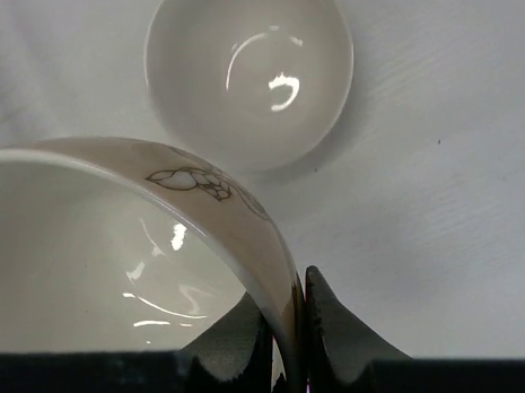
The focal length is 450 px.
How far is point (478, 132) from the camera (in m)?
0.27
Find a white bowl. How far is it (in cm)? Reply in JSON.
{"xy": [250, 54], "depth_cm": 25.7}
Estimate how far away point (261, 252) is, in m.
0.10
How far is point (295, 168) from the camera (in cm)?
29.4
